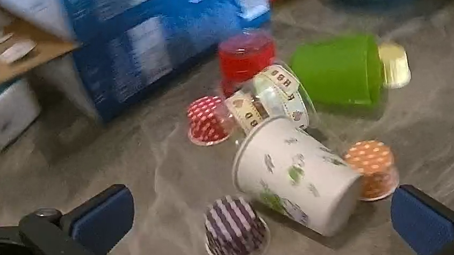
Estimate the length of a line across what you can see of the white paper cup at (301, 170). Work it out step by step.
Real span ≈ 5.8 cm
Edges: (276, 210), (320, 143)
Apparent span = √((320 − 276)² + (210 − 143)²) = 80 px
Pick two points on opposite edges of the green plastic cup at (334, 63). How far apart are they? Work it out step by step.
Real span ≈ 6.6 cm
Edges: (331, 39), (341, 106)
Apparent span = √((341 − 331)² + (106 − 39)²) = 68 px
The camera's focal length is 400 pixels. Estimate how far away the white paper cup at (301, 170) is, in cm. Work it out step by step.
Distance = focal length × real span / apparent span = 400 × 5.8 / 80 = 29.0 cm
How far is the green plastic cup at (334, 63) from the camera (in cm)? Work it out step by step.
Distance = focal length × real span / apparent span = 400 × 6.6 / 68 = 38.8 cm
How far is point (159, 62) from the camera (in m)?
0.48
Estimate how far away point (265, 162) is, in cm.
28.1
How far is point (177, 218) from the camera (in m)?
0.32
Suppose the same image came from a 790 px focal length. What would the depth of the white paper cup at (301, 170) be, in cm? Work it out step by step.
Distance = focal length × real span / apparent span = 790 × 5.8 / 80 = 57.3 cm
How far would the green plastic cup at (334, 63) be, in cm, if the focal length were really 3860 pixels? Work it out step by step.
Distance = focal length × real span / apparent span = 3860 × 6.6 / 68 = 374.6 cm
